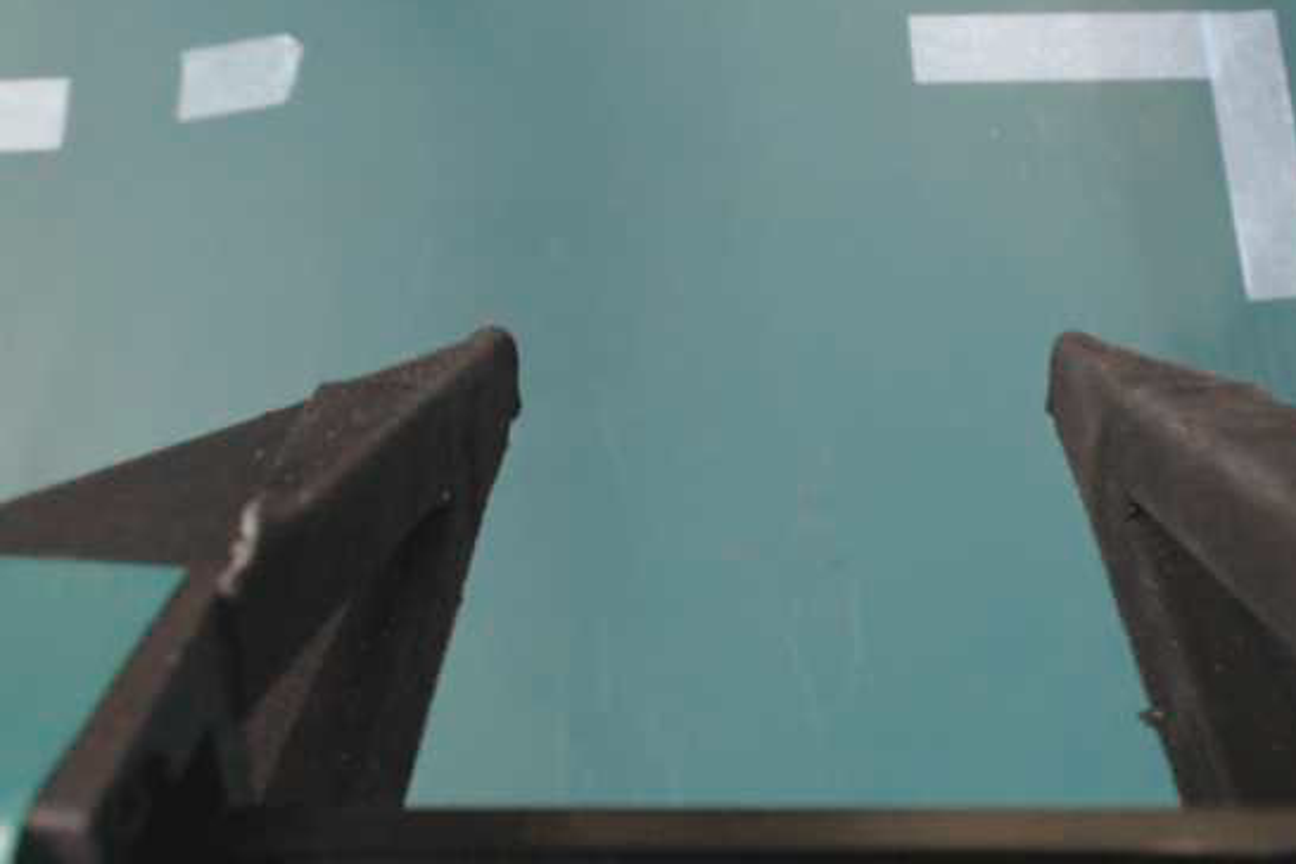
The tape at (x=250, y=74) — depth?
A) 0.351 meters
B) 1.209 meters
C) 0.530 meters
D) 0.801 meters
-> A
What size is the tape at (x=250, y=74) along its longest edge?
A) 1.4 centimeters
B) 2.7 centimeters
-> B
